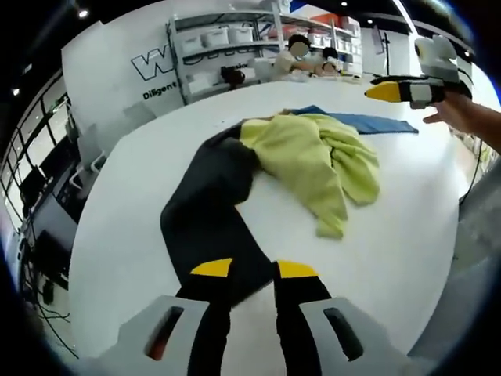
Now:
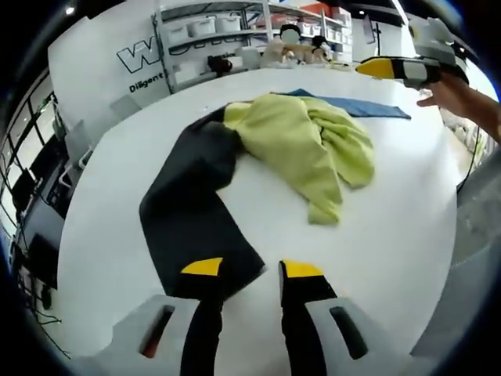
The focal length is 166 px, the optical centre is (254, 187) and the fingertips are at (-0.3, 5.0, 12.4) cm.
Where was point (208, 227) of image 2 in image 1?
[227, 238]
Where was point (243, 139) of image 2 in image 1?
[260, 158]
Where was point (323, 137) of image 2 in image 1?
[333, 157]
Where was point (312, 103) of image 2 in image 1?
[324, 122]
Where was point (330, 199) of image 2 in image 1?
[337, 215]
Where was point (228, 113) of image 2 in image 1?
[244, 131]
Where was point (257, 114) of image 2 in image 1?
[273, 135]
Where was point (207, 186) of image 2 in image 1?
[225, 200]
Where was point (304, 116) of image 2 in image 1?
[316, 139]
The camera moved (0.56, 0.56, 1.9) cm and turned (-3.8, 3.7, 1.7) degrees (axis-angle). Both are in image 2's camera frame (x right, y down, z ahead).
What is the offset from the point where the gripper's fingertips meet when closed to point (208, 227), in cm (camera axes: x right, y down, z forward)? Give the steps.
Same point in image 1: (227, 238)
Lens distortion: small
Without the rotation = (227, 238) rotated by (3.8, -3.7, -1.7) degrees = (218, 228)
Parallax in x = 218 - 208 = 10 px
Pixels from centre = 218 - 254 = -36 px
Depth = (focal length * move right - pixels from centre * move ahead) / parallax = (166 * 0.56 - (-36) * 1.9) / 10 = (92.96 - (-68.4)) / 10 = 161.36 / 10 = 16.1 cm
Right of the camera ~ -4.6 cm
Down from the camera ~ 4.1 cm
Offset = (right, down, depth) - fingertips = (-4.6, 4.1, 16.1) - (-0.3, 5.0, 12.4) = (-4.3, -0.9, 3.7) cm
Is that point where the fingertips would close? no
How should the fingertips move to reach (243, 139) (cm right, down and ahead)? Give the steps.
Same point in image 1: (260, 158)
Lens distortion: small
Without the rotation = (260, 158) rotated by (3.8, -3.7, -1.7) degrees = (248, 146)
Parallax in y = 146 - 139 = 7 px, too small to triangulate
Depth ~ 20.0 cm
Right of the camera = (x - centre x) * depth / focal length = (243 - 254) * 20.0 / 166 = -1.3 cm
Down from the camera = (y - centre y) * depth / focal length = (139 - 187) * 20.0 / 166 = -5.8 cm
Offset = (right, down, depth) - fingertips = (-1.3, -5.8, 20.0) - (-0.3, 5.0, 12.4) = (-1.0, -10.8, 7.6) cm
Is that point where the fingertips would close? no
